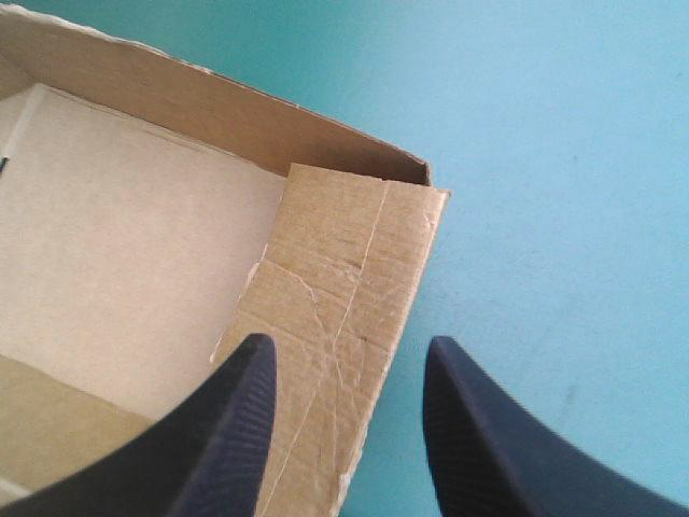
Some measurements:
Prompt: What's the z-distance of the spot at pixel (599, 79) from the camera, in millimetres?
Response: 347 millimetres

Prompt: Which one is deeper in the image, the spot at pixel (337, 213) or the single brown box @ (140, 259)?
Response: the single brown box @ (140, 259)

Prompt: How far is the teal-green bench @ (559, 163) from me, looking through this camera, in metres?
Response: 0.340 metres

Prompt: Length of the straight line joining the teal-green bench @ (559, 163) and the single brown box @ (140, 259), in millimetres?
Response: 273 millimetres

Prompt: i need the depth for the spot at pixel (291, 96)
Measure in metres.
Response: 0.357 metres

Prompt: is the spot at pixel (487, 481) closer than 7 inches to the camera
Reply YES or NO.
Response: YES

